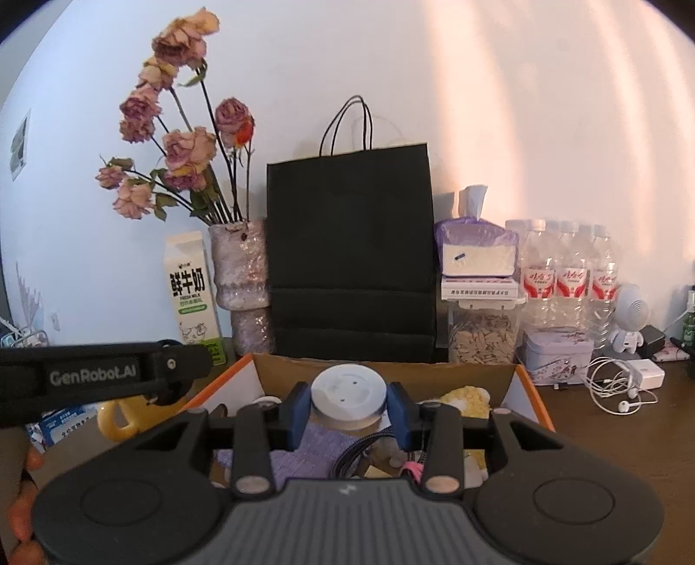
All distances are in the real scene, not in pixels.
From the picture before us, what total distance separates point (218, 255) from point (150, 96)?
0.292 meters

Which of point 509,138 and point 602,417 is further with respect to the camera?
point 509,138

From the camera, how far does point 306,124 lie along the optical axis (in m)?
0.517

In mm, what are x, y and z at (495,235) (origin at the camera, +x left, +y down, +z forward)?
(-184, -99, 368)

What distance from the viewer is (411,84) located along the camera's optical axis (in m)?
0.445

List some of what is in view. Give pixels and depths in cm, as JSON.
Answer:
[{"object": "black paper bag", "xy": [350, 252], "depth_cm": 45.4}]

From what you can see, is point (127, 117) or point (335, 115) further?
point (335, 115)

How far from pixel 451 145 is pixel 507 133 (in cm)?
10.2

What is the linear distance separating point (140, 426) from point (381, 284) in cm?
37.9

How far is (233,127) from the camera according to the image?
368mm

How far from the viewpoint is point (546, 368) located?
38.6 centimetres

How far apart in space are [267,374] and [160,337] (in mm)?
581

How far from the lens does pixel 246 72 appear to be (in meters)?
0.506

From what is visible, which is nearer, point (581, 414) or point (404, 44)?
point (581, 414)

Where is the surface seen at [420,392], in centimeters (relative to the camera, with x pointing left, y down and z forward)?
(-8.3, 9.0, 35.8)

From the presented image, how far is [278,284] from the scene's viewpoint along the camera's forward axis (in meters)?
0.507

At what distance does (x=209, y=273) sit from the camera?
50.9 centimetres

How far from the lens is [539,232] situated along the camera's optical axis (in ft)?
1.431
